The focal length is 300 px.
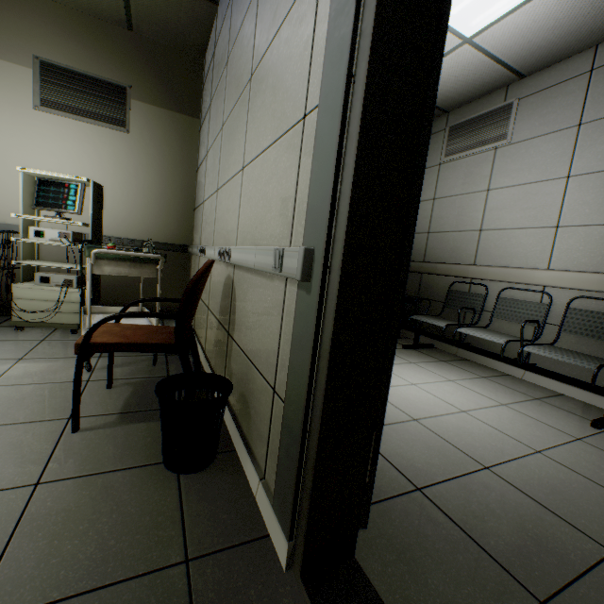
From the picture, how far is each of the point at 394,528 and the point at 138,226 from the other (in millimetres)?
3962

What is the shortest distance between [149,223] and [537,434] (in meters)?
4.36

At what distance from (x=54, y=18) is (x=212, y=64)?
1.74 meters

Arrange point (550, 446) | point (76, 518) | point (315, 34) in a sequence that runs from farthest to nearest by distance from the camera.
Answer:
point (550, 446) → point (76, 518) → point (315, 34)

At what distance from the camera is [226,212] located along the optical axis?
2090mm

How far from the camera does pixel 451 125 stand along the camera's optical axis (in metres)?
4.21

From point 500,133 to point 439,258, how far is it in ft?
5.27

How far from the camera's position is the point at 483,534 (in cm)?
118

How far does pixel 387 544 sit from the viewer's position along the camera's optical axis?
109cm

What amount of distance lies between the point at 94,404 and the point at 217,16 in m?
3.58

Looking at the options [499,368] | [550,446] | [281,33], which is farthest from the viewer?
[499,368]

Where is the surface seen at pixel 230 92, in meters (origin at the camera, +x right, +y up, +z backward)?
(-0.51, 1.51, -2.18)

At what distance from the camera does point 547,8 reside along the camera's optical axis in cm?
253

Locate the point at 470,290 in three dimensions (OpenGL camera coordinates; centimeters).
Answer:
(216, 15, -387)

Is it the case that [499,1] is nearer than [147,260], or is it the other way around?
[147,260]

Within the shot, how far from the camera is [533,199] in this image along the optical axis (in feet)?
10.7

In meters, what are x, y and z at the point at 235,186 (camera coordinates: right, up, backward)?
(-0.42, 0.73, -1.90)

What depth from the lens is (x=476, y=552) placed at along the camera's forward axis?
1.10m

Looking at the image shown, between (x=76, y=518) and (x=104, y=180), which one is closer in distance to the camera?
(x=76, y=518)

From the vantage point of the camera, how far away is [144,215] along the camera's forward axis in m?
3.76

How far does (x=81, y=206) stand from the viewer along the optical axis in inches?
115

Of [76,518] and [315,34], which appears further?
[76,518]

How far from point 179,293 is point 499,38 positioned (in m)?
4.45
